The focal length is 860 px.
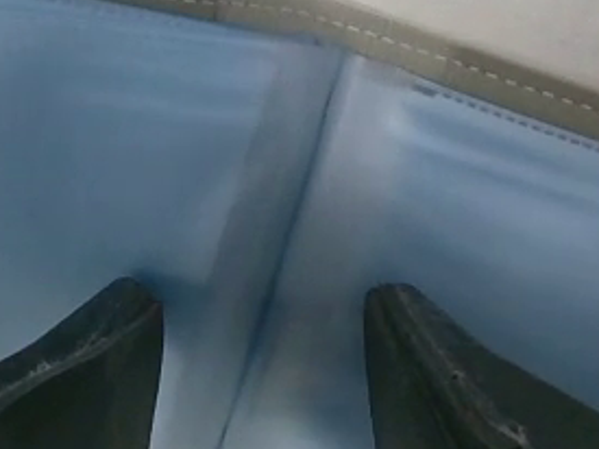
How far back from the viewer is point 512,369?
102mm

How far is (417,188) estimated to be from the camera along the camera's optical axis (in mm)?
146

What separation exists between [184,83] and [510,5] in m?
0.053

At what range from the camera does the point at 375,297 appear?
140 mm

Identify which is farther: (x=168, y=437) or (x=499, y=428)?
(x=168, y=437)

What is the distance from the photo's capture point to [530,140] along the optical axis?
138mm

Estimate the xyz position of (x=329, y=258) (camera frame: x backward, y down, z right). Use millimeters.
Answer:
(-156, 6, 6)

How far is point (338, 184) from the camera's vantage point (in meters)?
0.151

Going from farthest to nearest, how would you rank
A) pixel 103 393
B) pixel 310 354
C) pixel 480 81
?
1. pixel 310 354
2. pixel 480 81
3. pixel 103 393

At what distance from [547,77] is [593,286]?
0.035 metres

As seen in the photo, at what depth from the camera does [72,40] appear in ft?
0.419

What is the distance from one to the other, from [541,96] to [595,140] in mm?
11

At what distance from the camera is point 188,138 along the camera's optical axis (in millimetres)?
140

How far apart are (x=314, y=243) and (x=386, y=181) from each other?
1.8 centimetres

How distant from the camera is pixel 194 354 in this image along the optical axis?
0.526 feet

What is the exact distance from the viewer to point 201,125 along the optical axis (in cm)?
14.0

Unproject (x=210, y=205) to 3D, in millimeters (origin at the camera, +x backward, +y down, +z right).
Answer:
(-147, -3, -15)

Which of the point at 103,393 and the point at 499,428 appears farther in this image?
the point at 103,393

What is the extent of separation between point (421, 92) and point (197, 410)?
7.4 centimetres

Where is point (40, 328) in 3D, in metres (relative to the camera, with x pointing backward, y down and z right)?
(-0.149, 0.018, -0.044)

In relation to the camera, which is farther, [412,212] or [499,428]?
[412,212]

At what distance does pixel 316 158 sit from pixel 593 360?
5.8 cm

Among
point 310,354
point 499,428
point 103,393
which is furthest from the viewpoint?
point 310,354
